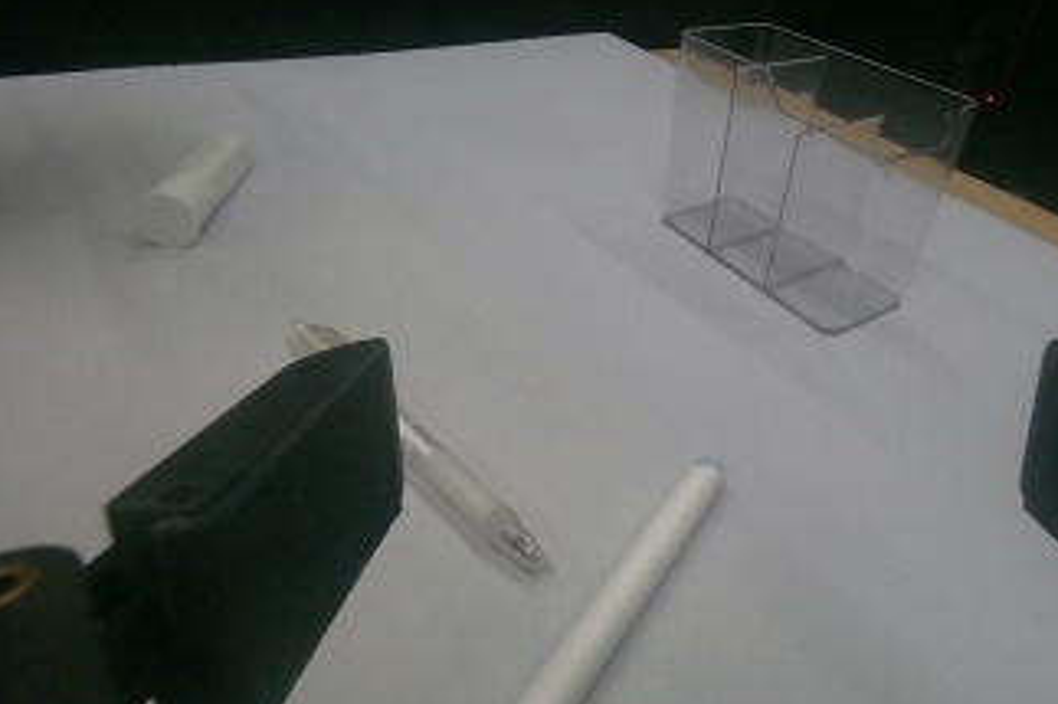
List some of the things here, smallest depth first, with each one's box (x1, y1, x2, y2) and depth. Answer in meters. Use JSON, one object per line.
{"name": "clear ballpoint pen", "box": [288, 321, 547, 573], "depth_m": 0.219}
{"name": "clear plastic pen holder", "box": [665, 26, 976, 334], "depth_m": 0.302}
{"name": "white eraser", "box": [134, 134, 255, 249], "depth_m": 0.317}

